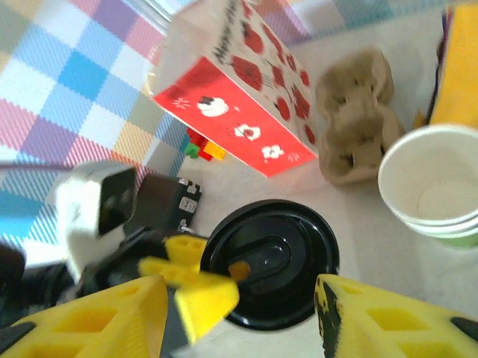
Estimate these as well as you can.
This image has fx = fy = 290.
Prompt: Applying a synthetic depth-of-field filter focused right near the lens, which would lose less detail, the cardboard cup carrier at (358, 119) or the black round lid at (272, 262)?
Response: The black round lid

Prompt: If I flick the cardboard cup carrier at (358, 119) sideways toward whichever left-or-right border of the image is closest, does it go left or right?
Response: Right

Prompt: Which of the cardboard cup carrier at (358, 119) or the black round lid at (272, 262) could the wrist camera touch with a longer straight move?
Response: The cardboard cup carrier

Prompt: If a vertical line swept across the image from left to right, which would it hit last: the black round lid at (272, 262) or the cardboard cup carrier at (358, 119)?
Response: The cardboard cup carrier

